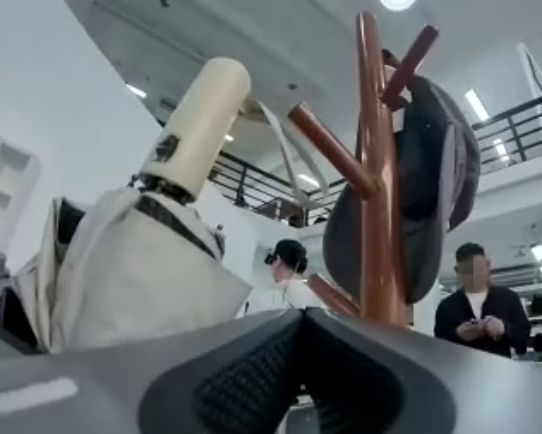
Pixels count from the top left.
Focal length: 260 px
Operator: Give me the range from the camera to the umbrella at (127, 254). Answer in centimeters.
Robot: 8.5
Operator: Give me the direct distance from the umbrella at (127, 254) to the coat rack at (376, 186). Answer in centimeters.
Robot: 18.7
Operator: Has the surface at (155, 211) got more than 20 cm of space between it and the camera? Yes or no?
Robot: No.
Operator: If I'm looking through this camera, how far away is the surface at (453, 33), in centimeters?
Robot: 292.0
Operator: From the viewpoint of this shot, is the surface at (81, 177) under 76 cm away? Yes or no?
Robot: No.
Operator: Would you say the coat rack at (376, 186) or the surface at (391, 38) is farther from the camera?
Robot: surface at (391, 38)
